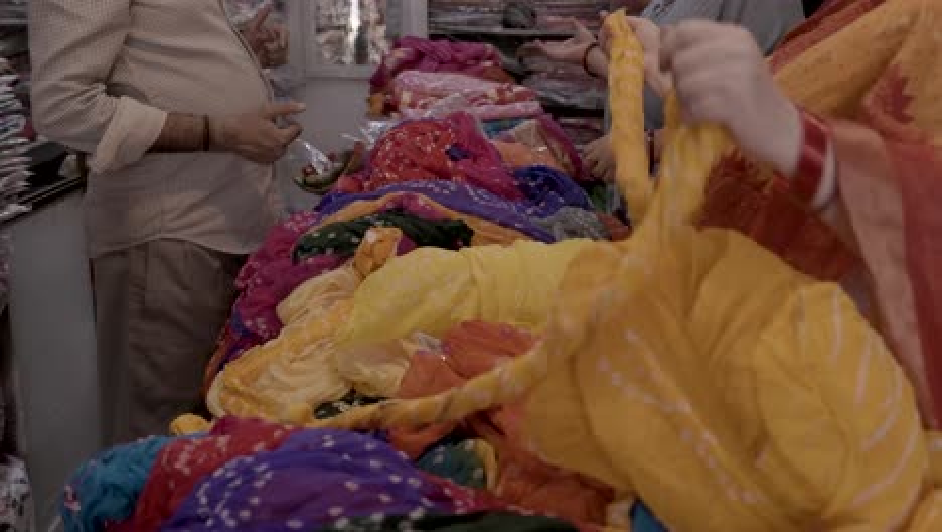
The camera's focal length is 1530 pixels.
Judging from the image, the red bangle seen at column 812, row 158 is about 0.07 meters long.
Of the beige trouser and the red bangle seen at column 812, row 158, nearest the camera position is the red bangle.
